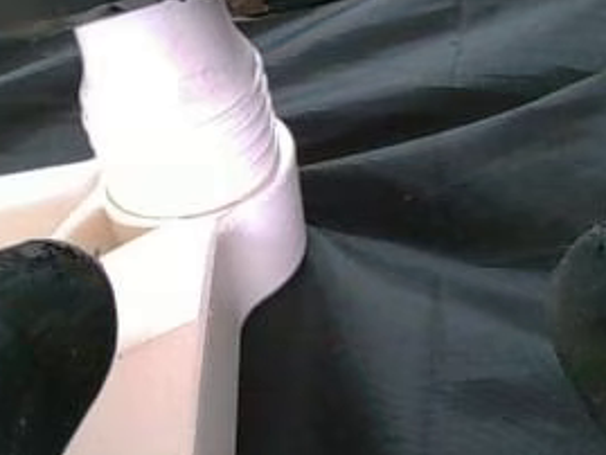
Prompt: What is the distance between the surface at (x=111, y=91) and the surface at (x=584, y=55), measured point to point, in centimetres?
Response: The direct distance between the surface at (x=111, y=91) and the surface at (x=584, y=55) works out to 20.7 cm.

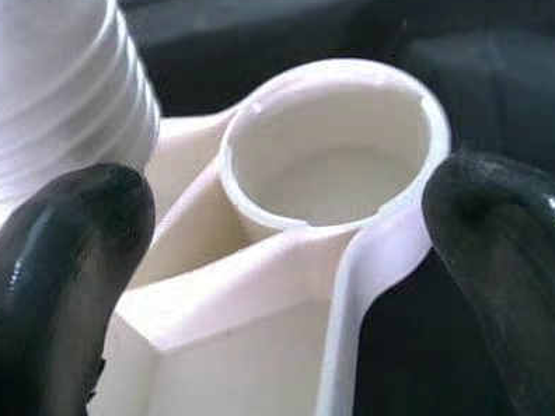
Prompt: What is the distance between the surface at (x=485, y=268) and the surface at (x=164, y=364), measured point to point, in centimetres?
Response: The direct distance between the surface at (x=485, y=268) and the surface at (x=164, y=364) works out to 10.8 cm.

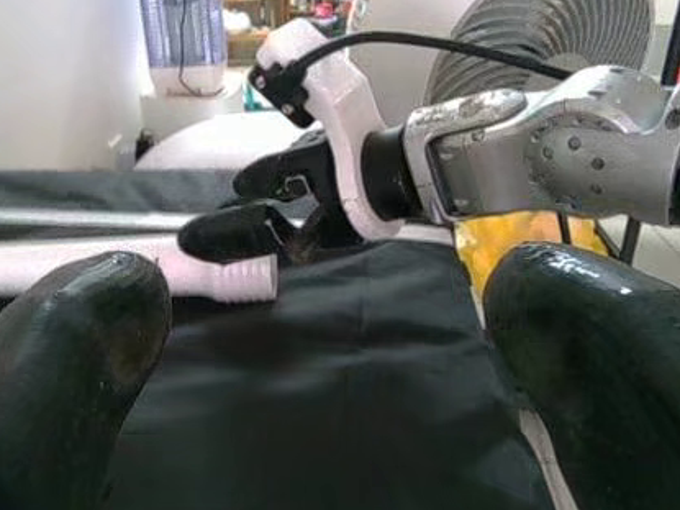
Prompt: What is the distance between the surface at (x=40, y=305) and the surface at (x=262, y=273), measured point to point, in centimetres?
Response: The direct distance between the surface at (x=40, y=305) and the surface at (x=262, y=273) works out to 32.7 cm.

